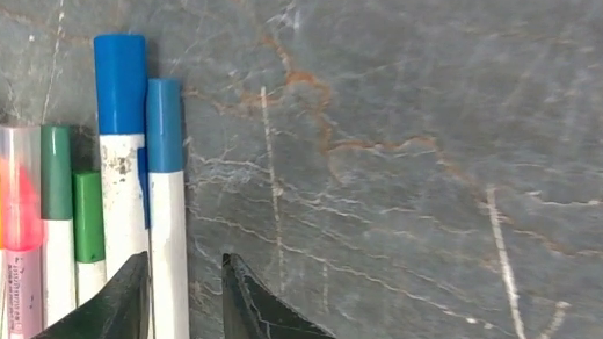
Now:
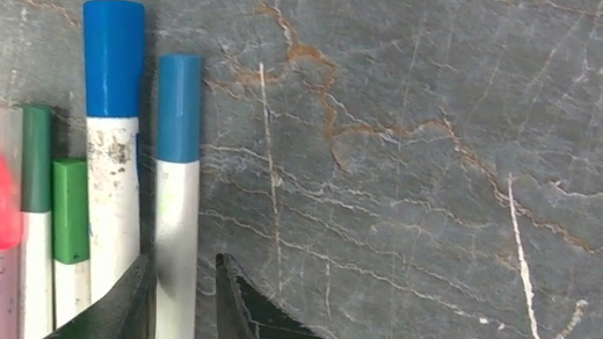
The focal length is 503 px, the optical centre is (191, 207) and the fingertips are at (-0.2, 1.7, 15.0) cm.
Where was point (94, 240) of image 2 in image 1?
[106, 242]
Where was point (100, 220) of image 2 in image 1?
[107, 224]
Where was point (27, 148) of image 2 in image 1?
[46, 161]
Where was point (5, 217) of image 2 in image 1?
[26, 223]
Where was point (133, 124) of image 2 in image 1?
[137, 140]
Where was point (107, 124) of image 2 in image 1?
[111, 140]
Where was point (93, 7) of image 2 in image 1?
[102, 40]
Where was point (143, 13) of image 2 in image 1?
[144, 44]
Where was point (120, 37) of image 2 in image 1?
[125, 65]
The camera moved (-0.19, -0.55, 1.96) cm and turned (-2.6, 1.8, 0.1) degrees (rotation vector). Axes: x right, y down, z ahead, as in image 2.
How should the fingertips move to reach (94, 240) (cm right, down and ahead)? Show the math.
Same point in image 1: (106, 242)
Lens distortion: small
Corrected for the turn = (106, 242) rotated by (2.6, -1.8, -0.1) degrees = (90, 219)
Shift in y = 219 - 240 = -21 px
Pixels from centre = 219 - 207 = 12 px
Depth = (focal length * move down - pixels from centre * move ahead) / shift = (503 * (-0.55) - 12 * 1.96) / (-21) = (-276.65 - 23.52) / (-21) = -300.17 / (-21) = 14.3 cm
Right of the camera = (x - centre x) * depth / focal length = (94 - 191) * 14.3 / 503 = -2.8 cm
Down from the camera = (y - centre y) * depth / focal length = (240 - 207) * 14.3 / 503 = 0.9 cm
Offset = (right, down, depth) - fingertips = (-2.8, 0.9, 14.3) - (-0.2, 1.7, 15.0) = (-2.6, -0.8, -0.7) cm
Between the fingers? maybe
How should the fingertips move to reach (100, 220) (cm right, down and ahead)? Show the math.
Same point in image 1: (107, 224)
Lens distortion: small
Corrected for the turn = (107, 224) rotated by (2.6, -1.8, -0.1) degrees = (91, 201)
Shift in y = 201 - 220 = -19 px
Pixels from centre = 201 - 207 = -6 px
Depth = (focal length * move down - pixels from centre * move ahead) / shift = (503 * (-0.55) - (-6) * 1.96) / (-19) = (-276.65 - (-11.76)) / (-19) = -264.89 / (-19) = 13.9 cm
Right of the camera = (x - centre x) * depth / focal length = (100 - 191) * 13.9 / 503 = -2.5 cm
Down from the camera = (y - centre y) * depth / focal length = (220 - 207) * 13.9 / 503 = 0.4 cm
Offset = (right, down, depth) - fingertips = (-2.5, 0.4, 13.9) - (-0.2, 1.7, 15.0) = (-2.3, -1.3, -1.1) cm
Between the fingers? maybe
